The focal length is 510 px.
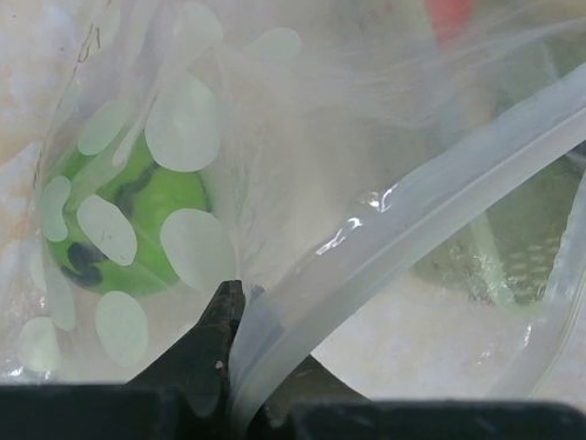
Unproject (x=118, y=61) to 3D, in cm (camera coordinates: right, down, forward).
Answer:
(-9.7, -8.7, 27.4)

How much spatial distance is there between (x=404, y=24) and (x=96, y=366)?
10.53 inches

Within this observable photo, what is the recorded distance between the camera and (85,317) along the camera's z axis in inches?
9.89

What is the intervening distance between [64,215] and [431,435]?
10.02 inches

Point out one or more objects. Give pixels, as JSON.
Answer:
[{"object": "dark-striped green melon", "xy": [128, 204]}]

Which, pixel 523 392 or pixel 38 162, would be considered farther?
pixel 523 392

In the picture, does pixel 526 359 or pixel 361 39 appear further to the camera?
pixel 526 359

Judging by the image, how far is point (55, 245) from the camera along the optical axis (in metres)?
0.26

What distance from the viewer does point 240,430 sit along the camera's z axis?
3.18 inches

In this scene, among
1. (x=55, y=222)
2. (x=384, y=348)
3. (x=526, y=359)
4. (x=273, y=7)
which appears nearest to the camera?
(x=55, y=222)

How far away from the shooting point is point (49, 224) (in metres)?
0.26

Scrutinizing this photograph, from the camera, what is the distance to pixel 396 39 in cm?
31.8

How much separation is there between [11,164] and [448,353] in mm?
295

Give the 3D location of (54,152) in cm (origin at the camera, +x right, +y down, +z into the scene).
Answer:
(-12.9, -3.7, 26.4)

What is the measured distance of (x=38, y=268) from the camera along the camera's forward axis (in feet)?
0.86

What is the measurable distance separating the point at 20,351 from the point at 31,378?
16mm

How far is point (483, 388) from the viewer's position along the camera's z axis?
1.178 ft

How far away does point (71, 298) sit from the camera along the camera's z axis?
0.26m
